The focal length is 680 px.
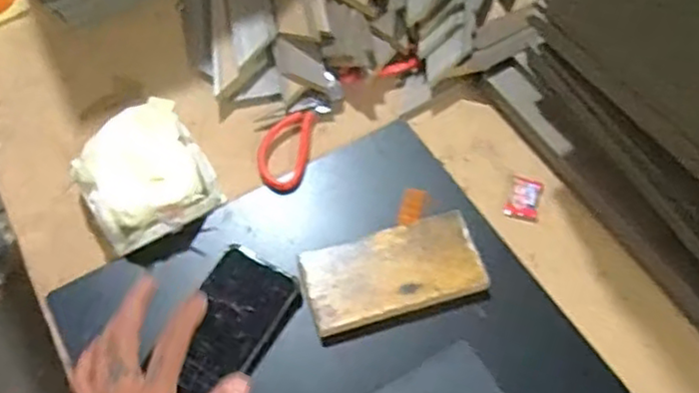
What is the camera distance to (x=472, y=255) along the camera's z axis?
598 mm

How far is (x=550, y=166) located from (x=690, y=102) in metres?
0.15

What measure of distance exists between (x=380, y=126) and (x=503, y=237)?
0.563 feet

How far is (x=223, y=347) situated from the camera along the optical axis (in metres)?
0.56

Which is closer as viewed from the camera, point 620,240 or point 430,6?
point 620,240

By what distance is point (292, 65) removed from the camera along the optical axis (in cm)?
71.7

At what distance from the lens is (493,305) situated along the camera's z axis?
596 mm

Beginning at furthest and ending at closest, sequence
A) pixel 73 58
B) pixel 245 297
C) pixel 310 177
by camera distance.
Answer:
pixel 73 58 → pixel 310 177 → pixel 245 297

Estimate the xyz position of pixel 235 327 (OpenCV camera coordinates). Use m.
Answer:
(-0.096, 0.110, 0.571)

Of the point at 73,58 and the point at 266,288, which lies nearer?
the point at 266,288

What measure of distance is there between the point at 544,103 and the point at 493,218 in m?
0.13

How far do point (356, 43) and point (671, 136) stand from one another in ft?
1.02

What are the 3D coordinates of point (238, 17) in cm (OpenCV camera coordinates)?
(-12.0, -19.3, 73.5)

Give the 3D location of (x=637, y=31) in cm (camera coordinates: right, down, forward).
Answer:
(23.0, -13.2, 54.5)

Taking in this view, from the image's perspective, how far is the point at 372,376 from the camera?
556mm

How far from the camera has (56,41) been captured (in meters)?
0.76

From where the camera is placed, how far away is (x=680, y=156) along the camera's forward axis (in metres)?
0.56

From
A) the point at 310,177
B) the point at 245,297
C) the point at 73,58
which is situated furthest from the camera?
the point at 73,58

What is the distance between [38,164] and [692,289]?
0.62m

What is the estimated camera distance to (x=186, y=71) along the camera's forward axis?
0.74 meters

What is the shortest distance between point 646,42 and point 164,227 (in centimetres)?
43.8

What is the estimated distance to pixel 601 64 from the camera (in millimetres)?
567

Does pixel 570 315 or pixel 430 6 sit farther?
pixel 430 6
